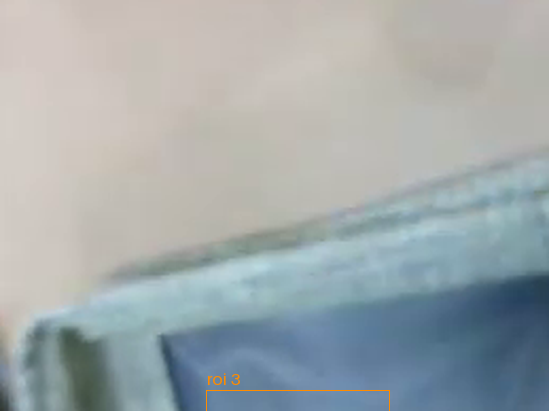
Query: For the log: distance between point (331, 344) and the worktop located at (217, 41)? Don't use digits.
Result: Six inches
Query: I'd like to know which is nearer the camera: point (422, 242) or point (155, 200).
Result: Point (422, 242)
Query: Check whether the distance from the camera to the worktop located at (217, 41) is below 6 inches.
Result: No
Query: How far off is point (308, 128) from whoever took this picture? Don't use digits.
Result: Thirteen inches
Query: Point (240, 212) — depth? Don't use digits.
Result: Fourteen inches
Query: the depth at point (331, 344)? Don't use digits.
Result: Thirteen inches
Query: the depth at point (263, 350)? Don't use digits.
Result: Fourteen inches
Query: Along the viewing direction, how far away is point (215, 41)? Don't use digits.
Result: Fourteen inches
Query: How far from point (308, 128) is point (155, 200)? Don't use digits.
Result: Three inches
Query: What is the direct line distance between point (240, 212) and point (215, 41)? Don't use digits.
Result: Three inches
